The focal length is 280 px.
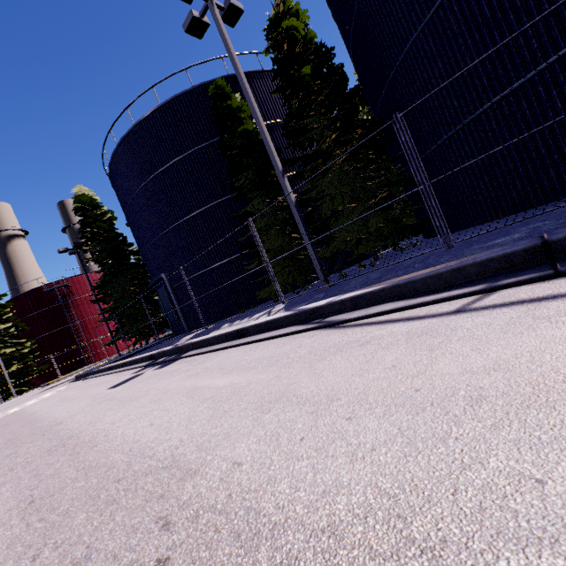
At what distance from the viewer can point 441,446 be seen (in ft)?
3.75

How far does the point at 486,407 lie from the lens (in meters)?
1.25

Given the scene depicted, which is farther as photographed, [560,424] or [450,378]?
[450,378]

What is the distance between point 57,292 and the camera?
1473 inches

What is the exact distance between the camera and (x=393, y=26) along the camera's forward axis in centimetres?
919

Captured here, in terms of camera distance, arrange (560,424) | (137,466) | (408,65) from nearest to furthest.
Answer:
(560,424)
(137,466)
(408,65)

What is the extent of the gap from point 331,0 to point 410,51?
693 centimetres

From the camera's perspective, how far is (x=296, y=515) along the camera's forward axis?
43.3 inches

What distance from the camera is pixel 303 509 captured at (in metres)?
1.11

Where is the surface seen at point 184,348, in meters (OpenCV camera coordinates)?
(-2.73, 1.82, 7.83)

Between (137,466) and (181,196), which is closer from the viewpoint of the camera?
(137,466)

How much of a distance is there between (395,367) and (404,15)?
1135cm

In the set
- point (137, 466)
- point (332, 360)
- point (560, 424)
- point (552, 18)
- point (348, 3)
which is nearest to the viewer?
point (560, 424)

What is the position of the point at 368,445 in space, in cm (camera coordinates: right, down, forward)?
(40, 76, 132)

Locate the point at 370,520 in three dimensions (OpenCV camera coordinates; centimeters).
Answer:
(30, 80, 96)

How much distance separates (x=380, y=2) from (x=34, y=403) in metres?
20.6

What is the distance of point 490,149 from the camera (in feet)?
25.7

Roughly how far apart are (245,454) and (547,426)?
56.5 inches

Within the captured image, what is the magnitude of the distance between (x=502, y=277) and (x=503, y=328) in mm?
1173

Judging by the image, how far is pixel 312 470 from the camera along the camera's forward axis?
4.28ft

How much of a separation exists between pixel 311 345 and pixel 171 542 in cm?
241

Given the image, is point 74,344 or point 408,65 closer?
point 408,65

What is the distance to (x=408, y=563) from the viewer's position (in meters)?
0.79
